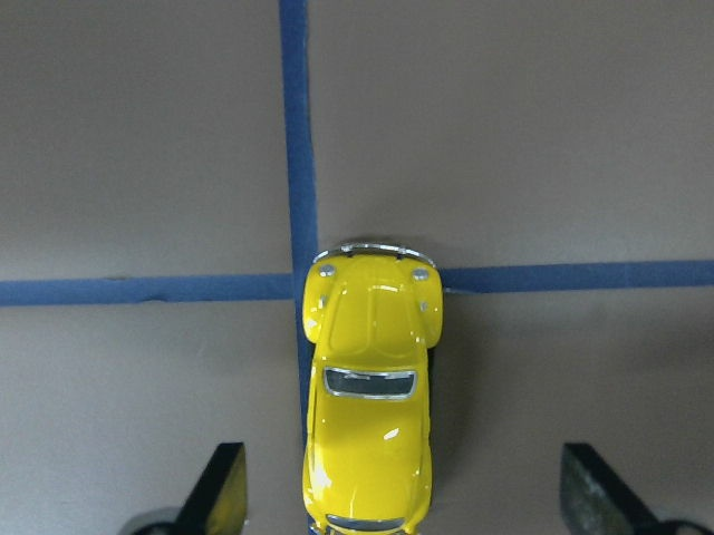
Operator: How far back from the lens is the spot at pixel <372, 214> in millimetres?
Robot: 190mm
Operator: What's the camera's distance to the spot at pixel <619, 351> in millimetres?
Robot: 193mm
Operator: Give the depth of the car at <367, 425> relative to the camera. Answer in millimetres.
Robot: 157mm
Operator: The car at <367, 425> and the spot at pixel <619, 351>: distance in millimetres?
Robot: 103mm
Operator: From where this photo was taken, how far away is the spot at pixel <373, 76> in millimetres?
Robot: 183mm
